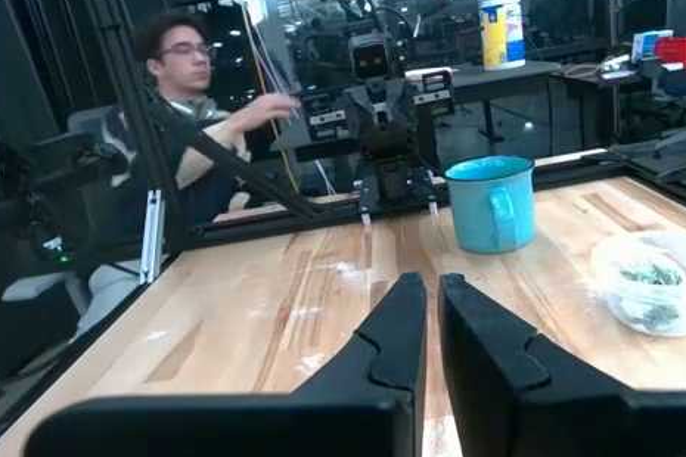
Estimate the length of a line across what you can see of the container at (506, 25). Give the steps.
Actual size: about 10.5 cm
Edges: (481, 27), (521, 24)
Size in the image = sqrt((521 - 481)^2 + (27 - 24)^2) = 40 px
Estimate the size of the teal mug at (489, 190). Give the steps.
Actual size: about 12.4 cm
Edges: (489, 157), (489, 252)
Size in the image = 252 - 157 = 95 px
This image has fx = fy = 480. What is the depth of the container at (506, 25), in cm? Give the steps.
Depth = focal length * actual size / size in the image = 480 * 10.5 / 40 = 126.0 cm
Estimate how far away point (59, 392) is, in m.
0.45
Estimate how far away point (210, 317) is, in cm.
54.5
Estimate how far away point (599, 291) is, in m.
0.46
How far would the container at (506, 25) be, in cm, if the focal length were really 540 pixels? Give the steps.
Depth = focal length * actual size / size in the image = 540 * 10.5 / 40 = 141.8 cm
